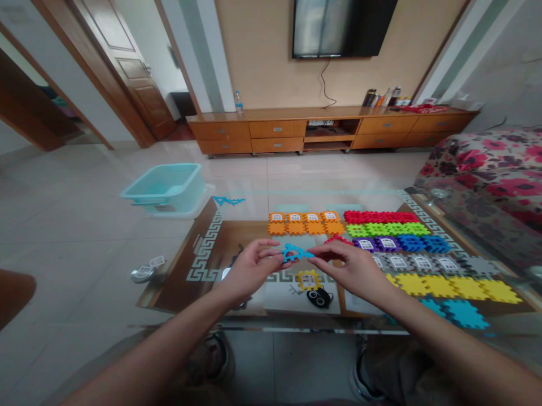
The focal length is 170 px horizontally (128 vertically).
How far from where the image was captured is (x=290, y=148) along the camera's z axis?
1.764 metres

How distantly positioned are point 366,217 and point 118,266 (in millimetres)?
1289

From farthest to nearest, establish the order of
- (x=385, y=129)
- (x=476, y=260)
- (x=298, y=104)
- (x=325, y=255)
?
(x=298, y=104) → (x=385, y=129) → (x=476, y=260) → (x=325, y=255)

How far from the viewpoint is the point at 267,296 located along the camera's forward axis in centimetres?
58.1

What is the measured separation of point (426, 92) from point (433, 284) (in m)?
2.270

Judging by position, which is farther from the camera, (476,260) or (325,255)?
(476,260)

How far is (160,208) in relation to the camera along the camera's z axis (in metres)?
0.555

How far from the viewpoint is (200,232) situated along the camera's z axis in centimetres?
69.6

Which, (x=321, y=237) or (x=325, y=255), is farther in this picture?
(x=321, y=237)

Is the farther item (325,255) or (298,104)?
(298,104)

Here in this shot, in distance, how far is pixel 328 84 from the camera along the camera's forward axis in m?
1.600

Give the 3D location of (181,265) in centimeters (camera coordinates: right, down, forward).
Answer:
(-30.0, 27.7, 59.3)

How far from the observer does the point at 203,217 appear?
0.729 meters

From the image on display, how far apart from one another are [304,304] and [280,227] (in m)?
0.314

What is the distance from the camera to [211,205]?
756 millimetres

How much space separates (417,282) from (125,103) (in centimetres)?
275.2

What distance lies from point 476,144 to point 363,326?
1173mm

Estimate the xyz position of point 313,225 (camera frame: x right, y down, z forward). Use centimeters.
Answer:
(12.8, 8.8, 52.2)

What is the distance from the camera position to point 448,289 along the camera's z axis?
358 mm

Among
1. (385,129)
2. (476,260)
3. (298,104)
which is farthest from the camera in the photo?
(298,104)

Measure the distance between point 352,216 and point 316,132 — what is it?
5.328ft

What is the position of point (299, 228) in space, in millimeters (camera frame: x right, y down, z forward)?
(86, 101, 516)

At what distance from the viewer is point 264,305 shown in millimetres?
554
